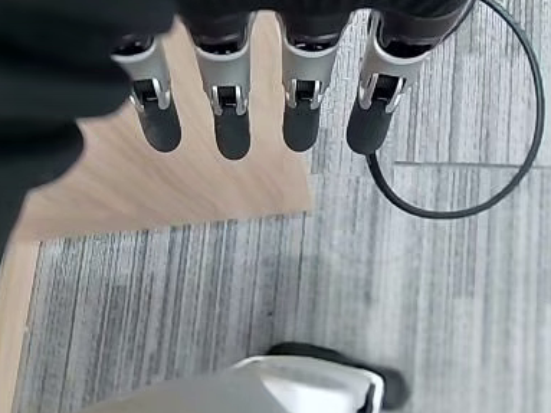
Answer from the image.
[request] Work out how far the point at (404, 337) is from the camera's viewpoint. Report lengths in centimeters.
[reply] Approx. 59 cm.
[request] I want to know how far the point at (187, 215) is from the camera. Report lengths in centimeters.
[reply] Approx. 59 cm.
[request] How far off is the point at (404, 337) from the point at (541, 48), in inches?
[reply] Approx. 17 in.
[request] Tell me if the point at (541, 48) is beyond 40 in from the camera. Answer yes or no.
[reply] No.
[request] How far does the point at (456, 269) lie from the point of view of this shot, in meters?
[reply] Approx. 0.61 m.
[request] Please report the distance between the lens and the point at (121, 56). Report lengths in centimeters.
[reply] Approx. 13 cm.
